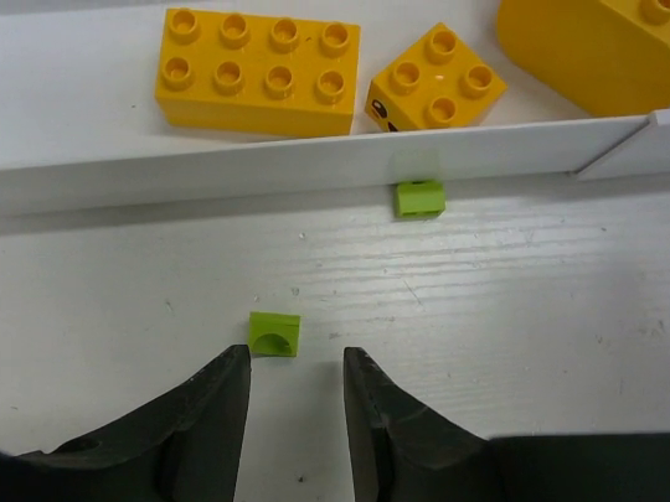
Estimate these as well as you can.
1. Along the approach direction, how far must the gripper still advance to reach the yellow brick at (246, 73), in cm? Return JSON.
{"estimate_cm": 7.1}
